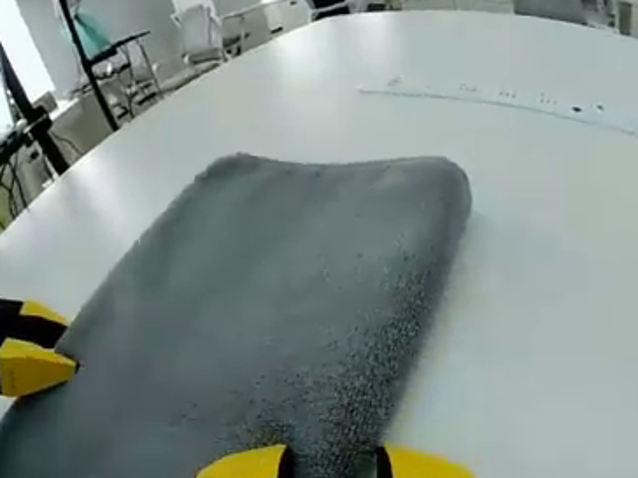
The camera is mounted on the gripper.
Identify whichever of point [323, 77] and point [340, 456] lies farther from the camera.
Looks like point [323, 77].
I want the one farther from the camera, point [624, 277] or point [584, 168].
The more distant is point [584, 168].
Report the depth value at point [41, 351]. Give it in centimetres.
It's 15.5 cm away.
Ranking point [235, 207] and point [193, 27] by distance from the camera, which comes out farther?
Point [193, 27] lies farther out.
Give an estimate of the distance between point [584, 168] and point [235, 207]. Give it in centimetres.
~24.1 cm
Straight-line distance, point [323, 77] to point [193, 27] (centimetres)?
Close to 309.0 cm.
